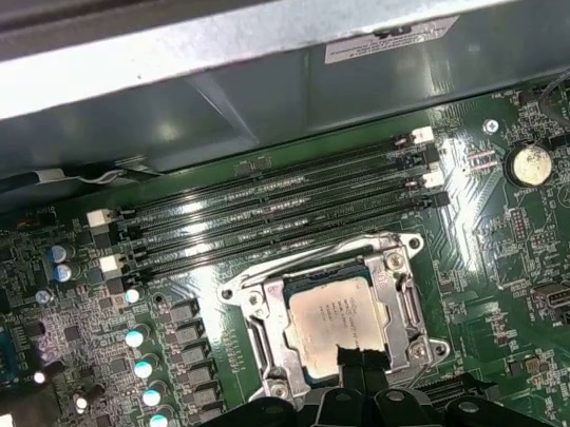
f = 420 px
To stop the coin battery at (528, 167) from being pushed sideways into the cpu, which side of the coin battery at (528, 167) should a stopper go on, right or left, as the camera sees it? Left
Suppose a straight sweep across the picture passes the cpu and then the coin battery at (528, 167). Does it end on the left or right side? Right
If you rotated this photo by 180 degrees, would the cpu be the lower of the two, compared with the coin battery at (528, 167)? No
